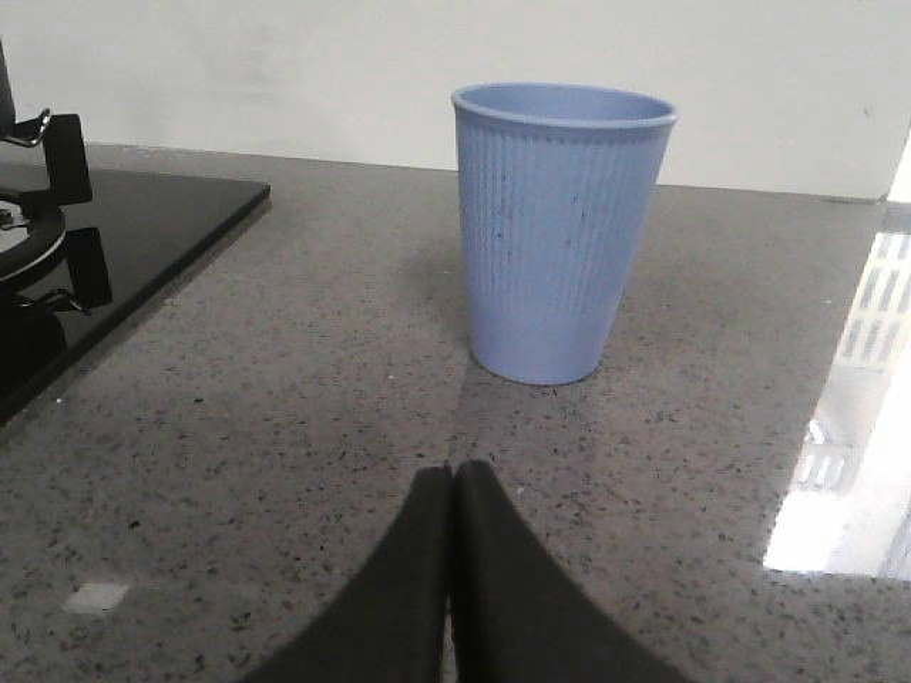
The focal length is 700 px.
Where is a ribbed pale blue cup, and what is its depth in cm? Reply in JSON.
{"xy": [558, 229], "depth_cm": 24.1}
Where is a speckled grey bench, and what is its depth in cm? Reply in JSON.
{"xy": [286, 429], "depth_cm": 24.9}
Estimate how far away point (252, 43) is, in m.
0.544
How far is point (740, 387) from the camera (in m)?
0.293
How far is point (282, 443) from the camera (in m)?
0.242
